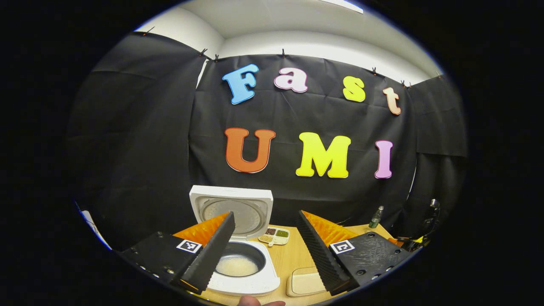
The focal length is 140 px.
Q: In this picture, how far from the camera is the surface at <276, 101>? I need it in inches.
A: 30 in.
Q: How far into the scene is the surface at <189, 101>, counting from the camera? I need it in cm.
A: 70 cm.
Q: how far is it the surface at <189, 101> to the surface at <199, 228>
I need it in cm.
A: 90 cm.
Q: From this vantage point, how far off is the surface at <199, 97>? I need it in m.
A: 0.75 m.
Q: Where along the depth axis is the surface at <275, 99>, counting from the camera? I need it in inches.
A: 30 in.
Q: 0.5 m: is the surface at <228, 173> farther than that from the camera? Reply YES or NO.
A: YES.
